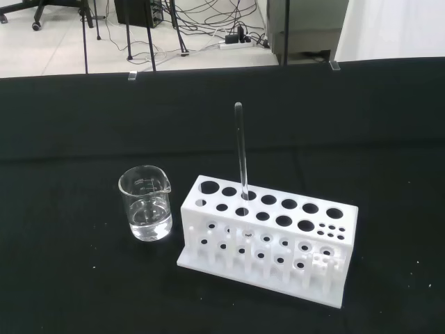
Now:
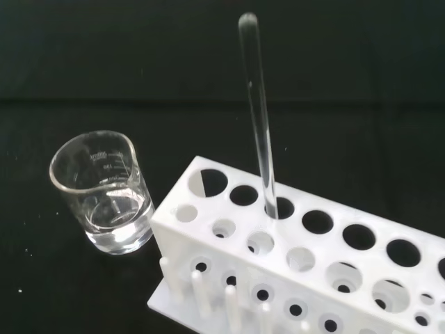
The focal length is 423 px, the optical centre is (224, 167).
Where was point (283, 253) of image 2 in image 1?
[253, 214]
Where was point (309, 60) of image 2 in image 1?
[251, 123]
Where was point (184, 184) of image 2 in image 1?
[196, 188]
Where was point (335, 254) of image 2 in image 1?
[278, 212]
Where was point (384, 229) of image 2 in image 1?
[300, 199]
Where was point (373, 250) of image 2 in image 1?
[296, 208]
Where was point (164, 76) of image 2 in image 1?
[158, 138]
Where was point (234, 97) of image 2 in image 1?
[207, 148]
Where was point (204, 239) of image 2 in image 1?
[212, 212]
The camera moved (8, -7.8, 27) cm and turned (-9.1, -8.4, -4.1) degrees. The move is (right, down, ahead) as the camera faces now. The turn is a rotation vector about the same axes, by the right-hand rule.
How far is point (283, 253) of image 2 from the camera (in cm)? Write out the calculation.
In image 1: (253, 214)
Lens distortion: small
Without the rotation = (253, 214) rotated by (9.1, 8.4, 4.1) degrees = (315, 151)
Disparity in y = 151 - 253 = -102 px
Pixels from centre = 151 - 167 = -16 px
Depth = (focal length * move down - pixels from centre * move ahead) / disparity = (423 * (-7.8) - (-16) * 27) / (-102) = (-3299.4 - (-432)) / (-102) = -2867.4 / (-102) = 28.1 cm
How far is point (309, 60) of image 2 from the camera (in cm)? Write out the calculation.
In image 1: (251, 123)
Lens distortion: small
Without the rotation = (251, 123) rotated by (9.1, 8.4, 4.1) degrees = (322, 56)
Disparity in x = 322 - 309 = 13 px
Pixels from centre = 322 - 224 = 98 px
Depth = (focal length * move right - pixels from centre * move ahead) / disparity = (423 * 8 - 98 * 27) / 13 = (3384 - 2646) / 13 = 738 / 13 = 56.8 cm
